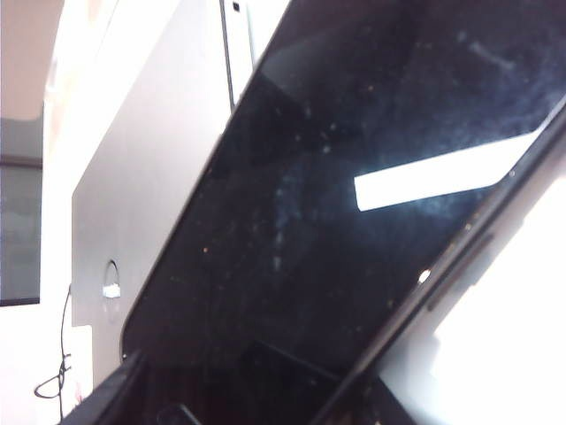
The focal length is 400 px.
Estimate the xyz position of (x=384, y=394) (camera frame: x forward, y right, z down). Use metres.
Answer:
(0.082, 0.019, 0.037)

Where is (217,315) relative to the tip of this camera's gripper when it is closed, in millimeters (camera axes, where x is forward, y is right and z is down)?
(18, -11, -8)

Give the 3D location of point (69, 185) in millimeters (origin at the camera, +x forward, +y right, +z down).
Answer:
(547, -296, -35)

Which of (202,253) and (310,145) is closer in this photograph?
(310,145)

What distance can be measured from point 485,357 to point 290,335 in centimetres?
4.1

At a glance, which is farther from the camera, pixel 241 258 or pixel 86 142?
pixel 86 142

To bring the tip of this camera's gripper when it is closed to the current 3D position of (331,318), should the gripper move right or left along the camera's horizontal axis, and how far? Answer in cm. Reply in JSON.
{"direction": "right", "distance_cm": 1.8}

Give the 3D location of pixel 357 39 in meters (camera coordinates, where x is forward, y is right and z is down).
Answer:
(0.088, 0.015, -0.037)

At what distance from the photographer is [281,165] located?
0.333ft

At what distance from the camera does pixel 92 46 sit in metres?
0.449

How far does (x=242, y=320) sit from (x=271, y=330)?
0.011 metres

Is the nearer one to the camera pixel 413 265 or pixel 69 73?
pixel 413 265

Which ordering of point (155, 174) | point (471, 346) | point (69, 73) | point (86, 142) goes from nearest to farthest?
point (471, 346) → point (155, 174) → point (86, 142) → point (69, 73)

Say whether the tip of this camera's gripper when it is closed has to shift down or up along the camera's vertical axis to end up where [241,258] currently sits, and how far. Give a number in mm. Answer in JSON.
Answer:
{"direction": "up", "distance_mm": 24}

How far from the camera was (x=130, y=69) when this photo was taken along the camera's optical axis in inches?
12.42

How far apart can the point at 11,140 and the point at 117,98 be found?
9.088 ft

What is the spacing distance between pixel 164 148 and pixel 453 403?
0.504 ft

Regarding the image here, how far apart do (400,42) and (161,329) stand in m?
0.110

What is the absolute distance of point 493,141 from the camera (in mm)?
66

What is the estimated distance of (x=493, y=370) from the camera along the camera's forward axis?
0.081 metres

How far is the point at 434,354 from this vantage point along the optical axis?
0.092 metres

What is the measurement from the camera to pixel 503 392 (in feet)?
0.261

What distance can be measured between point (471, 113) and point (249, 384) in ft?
0.260

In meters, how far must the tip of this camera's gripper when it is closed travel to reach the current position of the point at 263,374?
0.004

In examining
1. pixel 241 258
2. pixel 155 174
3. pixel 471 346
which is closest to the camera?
pixel 471 346

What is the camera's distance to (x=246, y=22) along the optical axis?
16.0 centimetres

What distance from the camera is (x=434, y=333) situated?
0.092 metres
